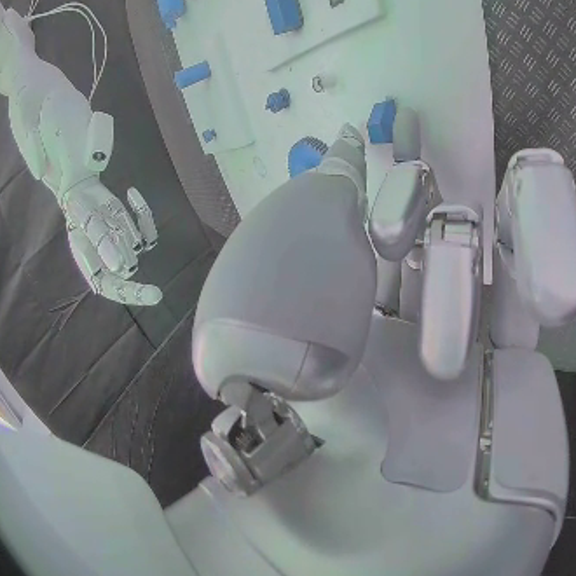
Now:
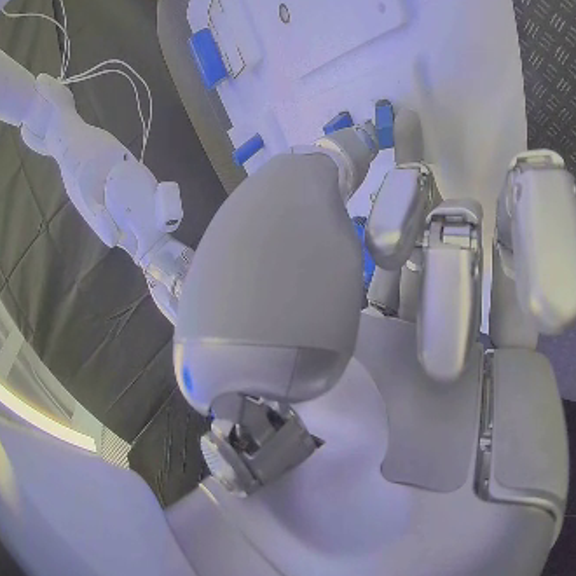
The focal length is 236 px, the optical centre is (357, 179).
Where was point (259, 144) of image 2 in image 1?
[205, 71]
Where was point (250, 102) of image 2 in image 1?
[202, 31]
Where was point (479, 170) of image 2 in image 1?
[431, 20]
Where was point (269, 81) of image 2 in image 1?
out of view
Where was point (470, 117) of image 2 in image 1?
out of view
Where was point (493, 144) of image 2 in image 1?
out of view
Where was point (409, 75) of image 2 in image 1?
out of view
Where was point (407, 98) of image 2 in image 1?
out of view
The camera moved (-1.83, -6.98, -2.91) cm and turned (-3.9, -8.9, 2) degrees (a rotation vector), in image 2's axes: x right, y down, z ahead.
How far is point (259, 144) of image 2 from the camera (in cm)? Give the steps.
Same point in image 1: (205, 71)
Lens distortion: too large to triangulate
Estimated depth ≈ 25.9 cm
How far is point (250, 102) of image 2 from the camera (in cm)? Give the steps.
Same point in image 1: (202, 31)
Lens distortion: too large to triangulate
Estimated depth ≈ 25.9 cm
